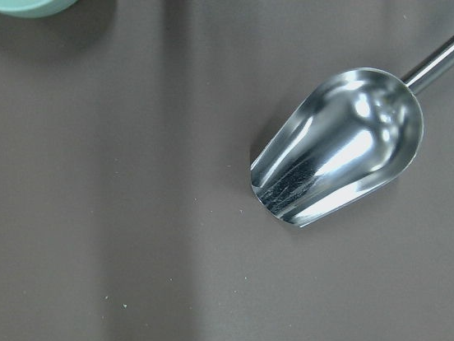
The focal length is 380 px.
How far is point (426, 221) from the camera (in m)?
0.346
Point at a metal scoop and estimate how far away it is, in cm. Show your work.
Pixel: (337, 144)
Endpoints: (349, 70), (403, 170)
Apparent size = √((403 − 349)² + (170 − 70)²) = 114 px
True size ≈ 9.4 cm
Depth = focal length × true size / apparent size = 380 × 9.4 / 114 = 31.3 cm
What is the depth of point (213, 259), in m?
0.358
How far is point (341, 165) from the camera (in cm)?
32.4
